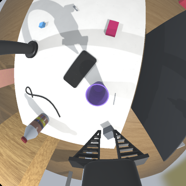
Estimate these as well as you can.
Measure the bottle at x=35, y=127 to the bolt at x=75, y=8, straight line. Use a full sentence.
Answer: A straight line from the bottle at x=35, y=127 to the bolt at x=75, y=8 would be 56.7 centimetres long.
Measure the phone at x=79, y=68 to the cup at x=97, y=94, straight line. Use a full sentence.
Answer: A straight line from the phone at x=79, y=68 to the cup at x=97, y=94 would be 12.2 centimetres long.
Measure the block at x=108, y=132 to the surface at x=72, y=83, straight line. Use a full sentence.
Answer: A straight line from the block at x=108, y=132 to the surface at x=72, y=83 would be 26.6 centimetres long.
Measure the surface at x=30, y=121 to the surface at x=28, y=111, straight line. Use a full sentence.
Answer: A straight line from the surface at x=30, y=121 to the surface at x=28, y=111 would be 8.7 centimetres long.
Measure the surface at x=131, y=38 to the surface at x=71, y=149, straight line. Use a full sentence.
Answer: A straight line from the surface at x=131, y=38 to the surface at x=71, y=149 would be 204.2 centimetres long.
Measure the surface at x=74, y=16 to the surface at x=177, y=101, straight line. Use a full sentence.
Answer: A straight line from the surface at x=74, y=16 to the surface at x=177, y=101 would be 73.6 centimetres long.
